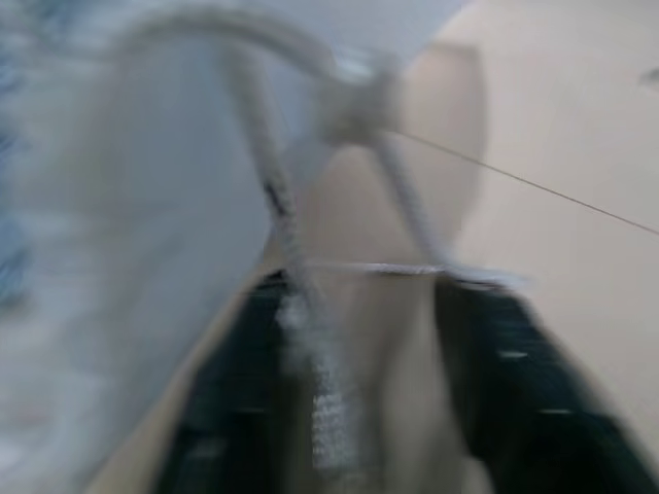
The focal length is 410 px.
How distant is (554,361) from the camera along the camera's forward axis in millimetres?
64

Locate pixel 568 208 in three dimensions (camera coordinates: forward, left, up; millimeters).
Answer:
(142, -86, 14)

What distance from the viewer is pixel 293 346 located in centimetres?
7.4

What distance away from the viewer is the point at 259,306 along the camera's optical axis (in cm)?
7.4

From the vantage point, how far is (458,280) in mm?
83

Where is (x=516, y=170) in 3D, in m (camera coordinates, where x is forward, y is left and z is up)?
(0.156, -0.073, 0.030)

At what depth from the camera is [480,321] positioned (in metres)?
0.069

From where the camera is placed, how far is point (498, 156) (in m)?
0.160

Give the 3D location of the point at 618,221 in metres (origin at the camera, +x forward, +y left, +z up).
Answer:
(0.139, -0.101, 0.009)

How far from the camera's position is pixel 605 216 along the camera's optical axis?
140mm

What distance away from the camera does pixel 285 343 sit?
0.236 ft

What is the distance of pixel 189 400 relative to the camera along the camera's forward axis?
0.063 meters
